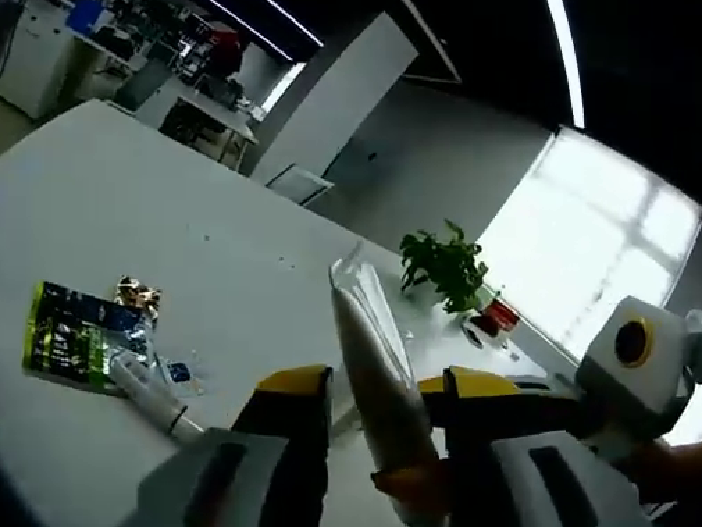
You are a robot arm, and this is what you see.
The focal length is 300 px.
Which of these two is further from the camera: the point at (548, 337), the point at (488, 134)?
point at (488, 134)
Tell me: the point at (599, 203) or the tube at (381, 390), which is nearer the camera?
tube at (381, 390)
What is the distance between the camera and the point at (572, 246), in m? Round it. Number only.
2.0
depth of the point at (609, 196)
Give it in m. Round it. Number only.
1.8
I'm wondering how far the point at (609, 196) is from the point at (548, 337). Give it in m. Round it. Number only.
1.4
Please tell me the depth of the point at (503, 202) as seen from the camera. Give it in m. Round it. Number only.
2.5
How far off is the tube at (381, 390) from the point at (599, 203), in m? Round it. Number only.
2.8
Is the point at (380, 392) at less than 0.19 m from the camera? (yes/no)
Yes
